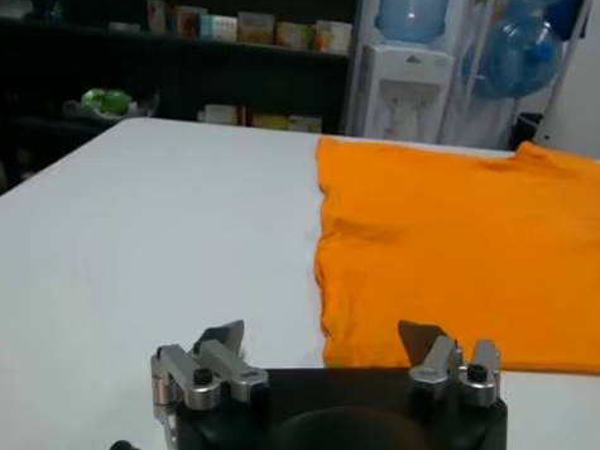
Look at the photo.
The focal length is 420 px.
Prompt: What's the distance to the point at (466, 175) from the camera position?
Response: About 536 mm

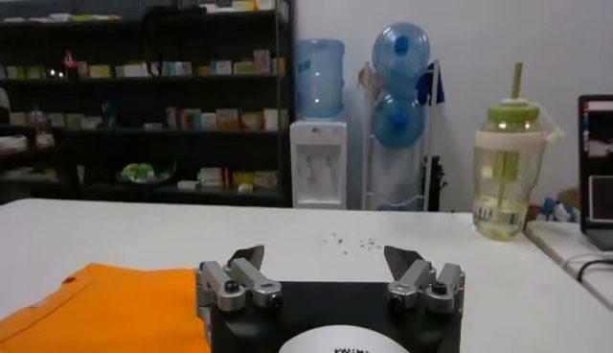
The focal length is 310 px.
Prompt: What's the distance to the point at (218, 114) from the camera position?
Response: About 1976 mm

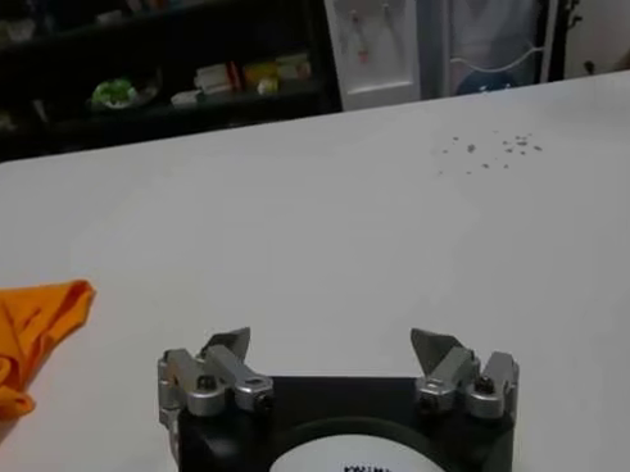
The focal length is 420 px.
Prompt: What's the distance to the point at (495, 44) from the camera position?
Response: About 1747 mm

